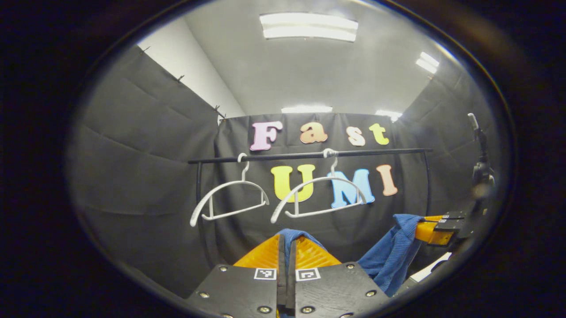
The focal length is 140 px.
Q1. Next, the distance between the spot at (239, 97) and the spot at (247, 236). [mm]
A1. 2536

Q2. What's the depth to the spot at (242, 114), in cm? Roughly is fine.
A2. 265

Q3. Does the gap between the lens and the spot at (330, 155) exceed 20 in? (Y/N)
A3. N

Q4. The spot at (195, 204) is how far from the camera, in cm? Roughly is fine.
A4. 78

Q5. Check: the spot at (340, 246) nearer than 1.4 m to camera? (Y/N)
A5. Y

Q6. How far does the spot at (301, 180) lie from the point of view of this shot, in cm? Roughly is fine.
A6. 105

